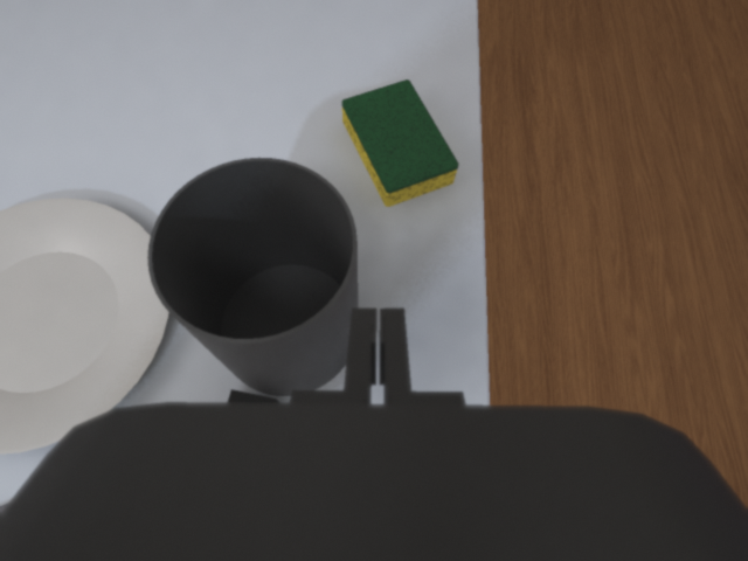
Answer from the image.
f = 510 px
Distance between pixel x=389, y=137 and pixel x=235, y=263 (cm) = 15.5
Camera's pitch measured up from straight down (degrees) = 23
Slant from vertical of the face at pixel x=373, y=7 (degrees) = 90
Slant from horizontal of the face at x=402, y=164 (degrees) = 0
